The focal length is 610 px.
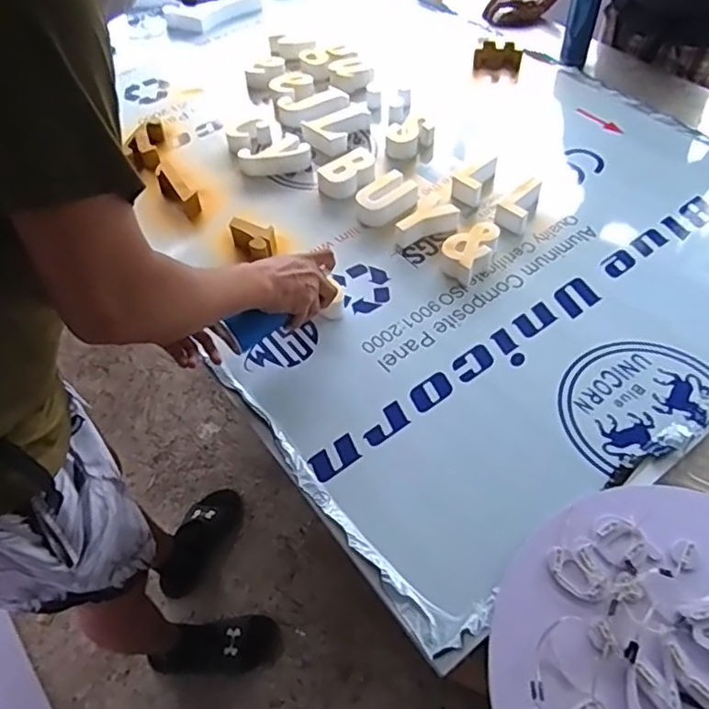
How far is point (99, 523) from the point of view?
813 mm

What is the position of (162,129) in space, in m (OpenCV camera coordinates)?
(-0.408, -0.476, 1.292)

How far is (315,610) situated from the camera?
4.757ft

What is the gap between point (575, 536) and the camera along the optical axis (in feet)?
2.435

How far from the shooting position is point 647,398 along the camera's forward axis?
87.4 centimetres

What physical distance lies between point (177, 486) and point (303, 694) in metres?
0.640

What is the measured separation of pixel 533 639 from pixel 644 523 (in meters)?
0.206

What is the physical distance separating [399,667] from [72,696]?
746mm

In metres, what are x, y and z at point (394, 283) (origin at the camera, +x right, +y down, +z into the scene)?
(0.068, -0.121, 1.040)

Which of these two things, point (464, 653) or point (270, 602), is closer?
point (464, 653)

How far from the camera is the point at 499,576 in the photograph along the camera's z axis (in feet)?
2.382

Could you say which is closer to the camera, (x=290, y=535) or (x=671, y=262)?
(x=671, y=262)

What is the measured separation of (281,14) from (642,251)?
1.223m

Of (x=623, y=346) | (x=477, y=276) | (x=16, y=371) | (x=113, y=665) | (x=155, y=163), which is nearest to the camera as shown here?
(x=16, y=371)

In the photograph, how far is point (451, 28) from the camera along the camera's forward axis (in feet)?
5.314

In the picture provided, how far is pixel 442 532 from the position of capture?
76.8cm

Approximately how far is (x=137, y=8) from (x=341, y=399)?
1.401 meters

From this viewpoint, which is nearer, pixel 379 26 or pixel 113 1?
pixel 113 1

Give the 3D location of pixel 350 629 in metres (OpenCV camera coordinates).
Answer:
(-0.010, 0.645, 1.430)

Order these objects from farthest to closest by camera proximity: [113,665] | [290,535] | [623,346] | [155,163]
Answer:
[290,535], [113,665], [155,163], [623,346]

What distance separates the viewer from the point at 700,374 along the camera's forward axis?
0.901 metres

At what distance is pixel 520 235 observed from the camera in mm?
1101

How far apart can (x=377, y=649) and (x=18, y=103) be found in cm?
129.9
